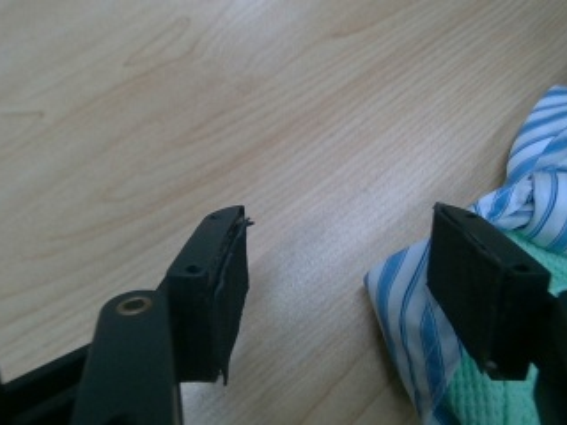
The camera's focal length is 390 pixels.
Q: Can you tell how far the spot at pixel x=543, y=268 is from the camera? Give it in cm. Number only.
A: 6.5
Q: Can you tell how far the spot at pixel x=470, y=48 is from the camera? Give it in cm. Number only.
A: 16.6
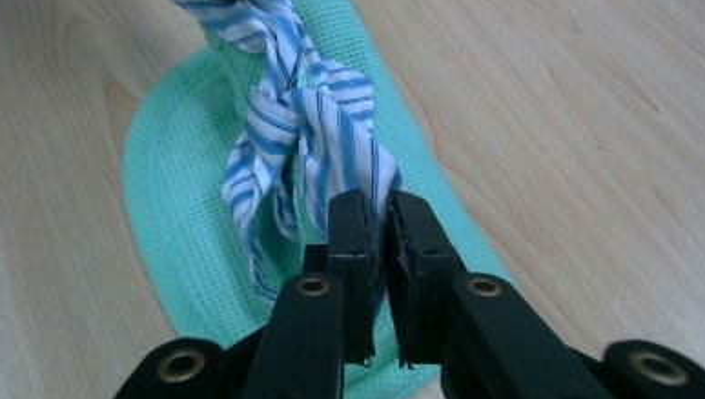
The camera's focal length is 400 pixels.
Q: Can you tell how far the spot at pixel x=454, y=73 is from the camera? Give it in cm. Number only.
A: 22.8
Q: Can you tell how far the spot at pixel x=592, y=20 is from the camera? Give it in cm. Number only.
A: 28.1
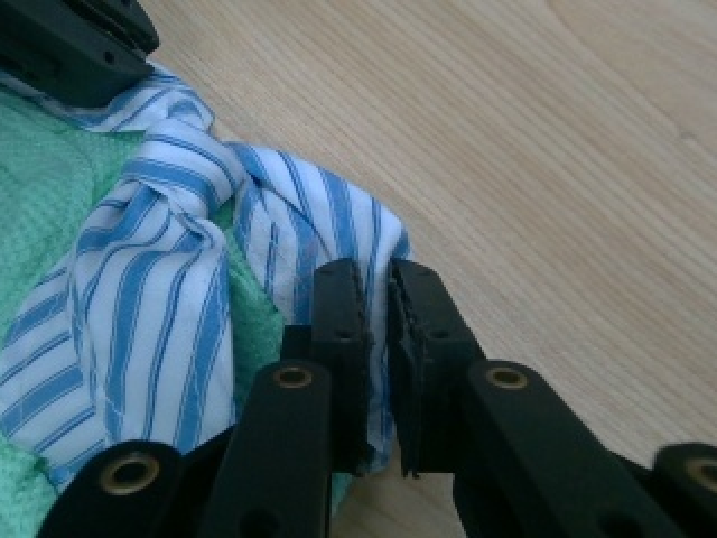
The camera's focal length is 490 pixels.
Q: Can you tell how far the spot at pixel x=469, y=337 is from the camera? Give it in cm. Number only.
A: 7.3
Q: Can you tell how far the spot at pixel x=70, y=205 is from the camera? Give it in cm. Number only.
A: 10.0
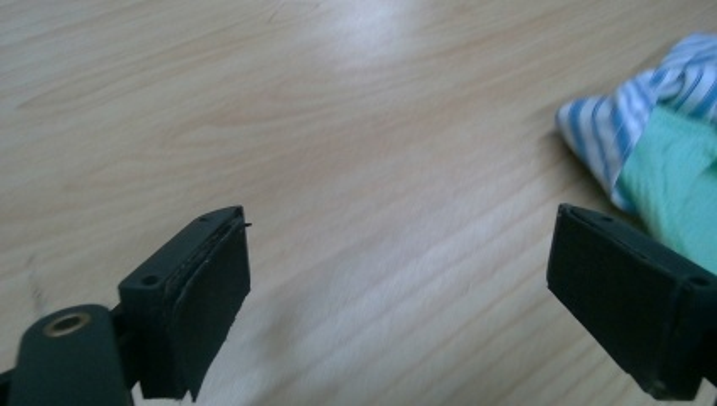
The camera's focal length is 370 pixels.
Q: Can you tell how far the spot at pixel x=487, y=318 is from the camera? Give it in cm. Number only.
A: 13.2
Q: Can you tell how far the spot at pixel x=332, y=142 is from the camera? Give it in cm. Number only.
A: 16.6
